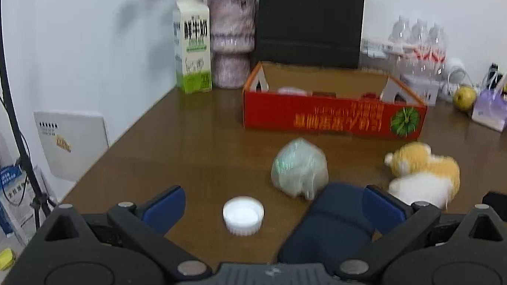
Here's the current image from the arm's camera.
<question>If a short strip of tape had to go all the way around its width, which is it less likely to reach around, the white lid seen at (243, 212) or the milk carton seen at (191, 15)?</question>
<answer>The milk carton</answer>
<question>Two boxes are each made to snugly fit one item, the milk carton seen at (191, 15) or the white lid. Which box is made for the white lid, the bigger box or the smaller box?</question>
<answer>The smaller box</answer>
